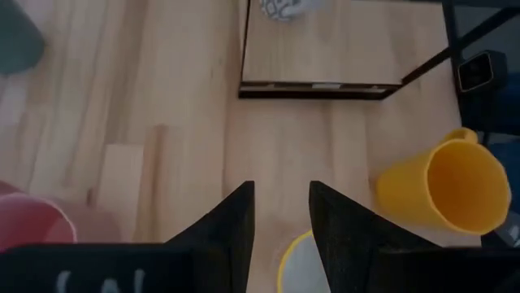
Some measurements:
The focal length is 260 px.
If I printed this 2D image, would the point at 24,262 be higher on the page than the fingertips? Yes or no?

No.

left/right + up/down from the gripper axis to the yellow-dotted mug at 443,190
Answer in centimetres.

Go 19.8 cm to the right and 9.1 cm down.

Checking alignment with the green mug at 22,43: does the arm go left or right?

Left!

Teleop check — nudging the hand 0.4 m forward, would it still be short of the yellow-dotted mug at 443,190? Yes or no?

No

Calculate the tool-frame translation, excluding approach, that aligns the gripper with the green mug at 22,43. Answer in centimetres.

The sideways and vertical offset from the gripper's axis to the green mug at 22,43 is 27.3 cm to the left and 6.6 cm up.

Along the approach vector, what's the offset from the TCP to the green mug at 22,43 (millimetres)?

It's 211 mm.

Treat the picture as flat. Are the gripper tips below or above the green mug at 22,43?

In the picture, the gripper tips are below the green mug at 22,43.

